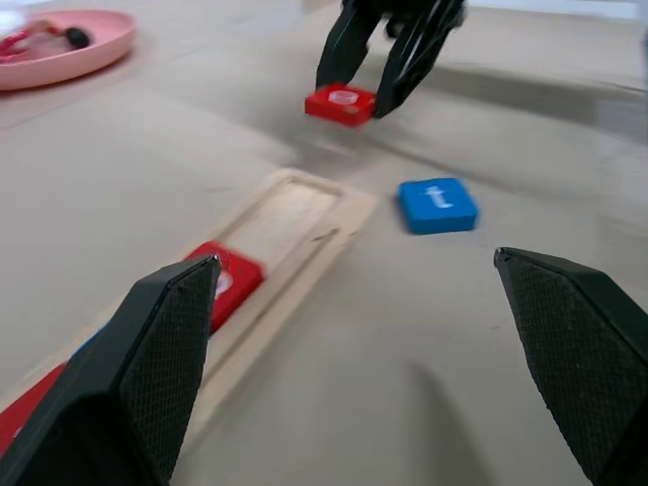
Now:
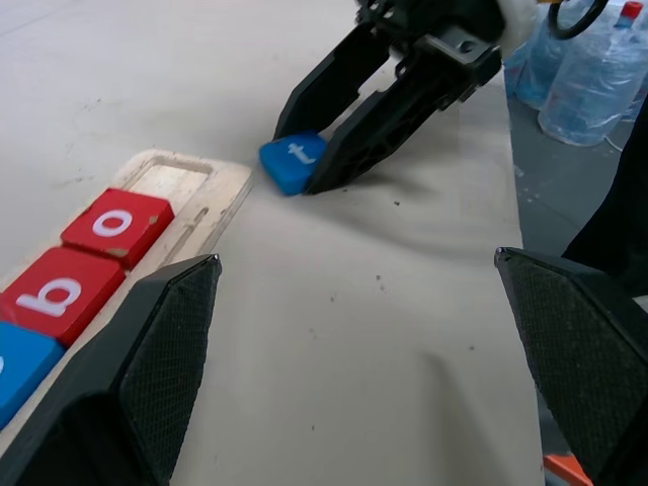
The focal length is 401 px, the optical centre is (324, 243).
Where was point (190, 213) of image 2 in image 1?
[321, 231]
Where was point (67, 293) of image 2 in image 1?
hidden
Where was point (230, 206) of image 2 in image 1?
[358, 229]
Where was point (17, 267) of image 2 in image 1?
[170, 258]
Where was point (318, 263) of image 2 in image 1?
[441, 298]
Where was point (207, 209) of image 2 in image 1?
[336, 229]
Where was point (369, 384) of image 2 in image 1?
[488, 430]
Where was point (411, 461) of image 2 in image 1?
out of view
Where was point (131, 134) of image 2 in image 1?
[270, 153]
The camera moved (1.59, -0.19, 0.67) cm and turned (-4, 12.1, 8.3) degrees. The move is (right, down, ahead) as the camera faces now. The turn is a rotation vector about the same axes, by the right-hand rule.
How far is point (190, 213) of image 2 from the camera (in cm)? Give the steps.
Same point in image 1: (321, 231)
Lens distortion: small
Without the rotation = (321, 231) rotated by (4, -12.1, -8.3) degrees = (231, 209)
Shift in x = 231 − 190 = 41 px
Pixels from centre = 231 − 324 = -93 px
Depth = (focal length × move right − pixels from centre × move ahead) ÷ shift = (401 × 1.59 − (-93) × 0.67) ÷ 41 = (637.59 − (-62.31)) ÷ 41 = 699.9 ÷ 41 = 17.1 cm
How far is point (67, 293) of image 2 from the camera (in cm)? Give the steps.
Same point in image 1: hidden, so can't triangulate
Estimated depth ≈ 13.1 cm
